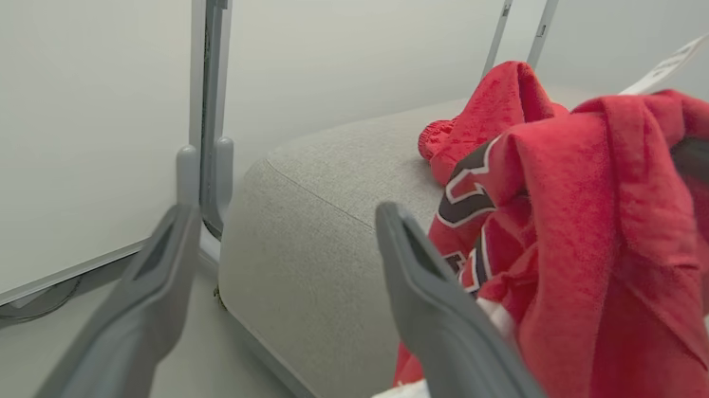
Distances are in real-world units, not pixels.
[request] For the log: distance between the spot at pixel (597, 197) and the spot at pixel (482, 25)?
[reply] roughly 1364 mm
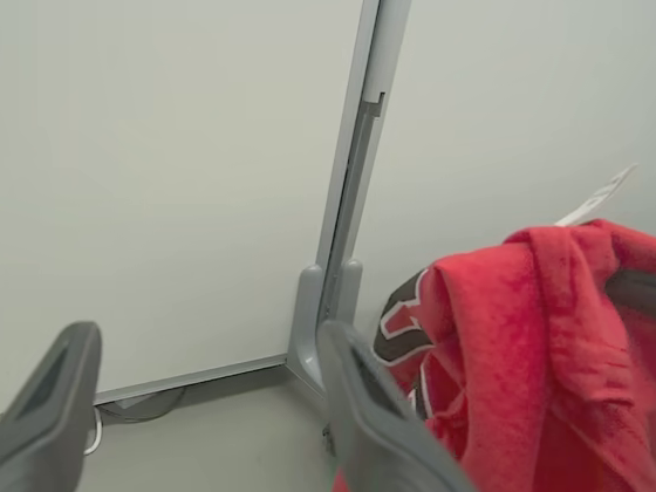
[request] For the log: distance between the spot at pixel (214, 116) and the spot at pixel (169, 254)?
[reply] roughly 187 mm
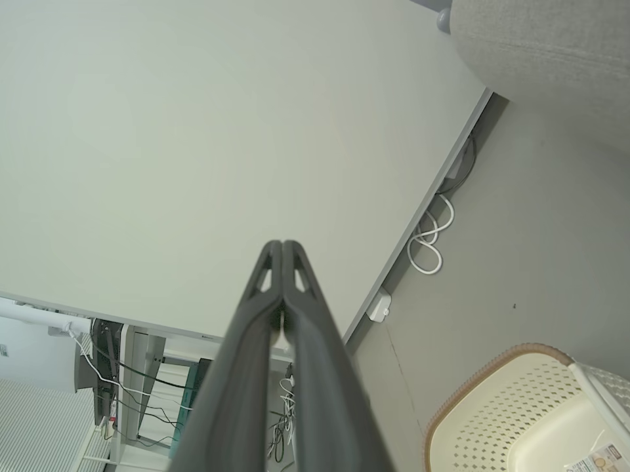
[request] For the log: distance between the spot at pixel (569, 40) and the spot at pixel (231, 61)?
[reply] roughly 537 mm
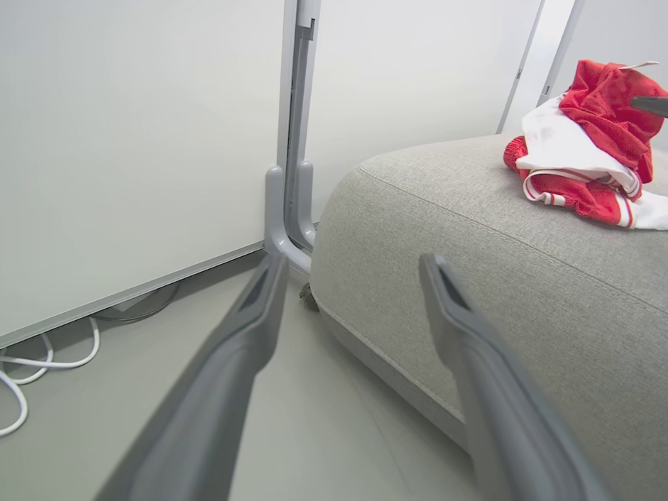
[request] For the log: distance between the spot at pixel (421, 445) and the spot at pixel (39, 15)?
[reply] roughly 684 mm
